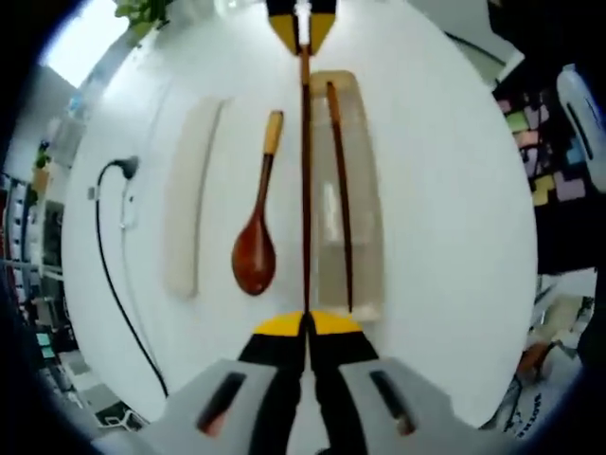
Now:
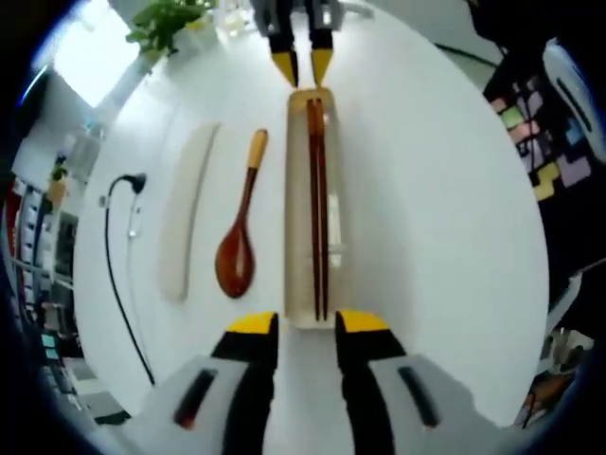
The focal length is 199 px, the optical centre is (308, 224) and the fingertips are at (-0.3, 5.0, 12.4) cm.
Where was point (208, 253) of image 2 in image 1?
[220, 247]
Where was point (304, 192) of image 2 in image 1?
[327, 182]
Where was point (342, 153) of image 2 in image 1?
[367, 142]
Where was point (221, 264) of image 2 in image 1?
[238, 260]
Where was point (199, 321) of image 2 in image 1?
[214, 320]
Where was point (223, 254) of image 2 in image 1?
[241, 249]
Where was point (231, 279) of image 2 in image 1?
[251, 275]
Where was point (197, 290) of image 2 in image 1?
[208, 286]
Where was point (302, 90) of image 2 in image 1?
[322, 70]
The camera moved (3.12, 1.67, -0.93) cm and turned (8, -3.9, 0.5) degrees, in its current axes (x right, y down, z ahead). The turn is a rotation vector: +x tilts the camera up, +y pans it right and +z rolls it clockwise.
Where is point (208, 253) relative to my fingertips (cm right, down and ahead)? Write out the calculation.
Same point in image 1: (220, 247)
Lens distortion: too large to triangulate
Depth by eye ≈ 18.3 cm
Right of the camera ≈ -10.2 cm
Down from the camera ≈ 2.9 cm
From the fingertips = (right, down, depth) − fingertips = (-10.2, 2.9, 18.3) − (-0.3, 5.0, 12.4) = (-9.9, -2.1, 5.9) cm
Would closing now pinch that exact spot? no
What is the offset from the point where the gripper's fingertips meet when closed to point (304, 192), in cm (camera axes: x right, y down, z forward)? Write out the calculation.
Same point in image 1: (327, 182)
Lens distortion: small
With the camera's turn undone = (327, 182) rotated by (-8, 3.9, -0.5) degrees = (340, 210)
Disparity in x = 340 − 304 = 36 px
Pixels from centre = 340 − 308 = 32 px
Depth = (focal length × move right − pixels from centre × move ahead) / disparity = (199 × 3.12 − 32 × (-0.93)) / 36 = (620.88 − (-29.76)) / 36 = 650.64 / 36 = 18.1 cm
Right of the camera = (x − centre x) × depth / focal length = (304 − 308) × 18.1 / 199 = -0.4 cm
Down from the camera = (y − centre y) × depth / focal length = (192 − 224) × 18.1 / 199 = -2.9 cm
From the fingertips = (right, down, depth) − fingertips = (-0.4, -2.9, 18.1) − (-0.3, 5.0, 12.4) = (-0.1, -7.9, 5.7) cm
Would closing now pinch that exact spot? no
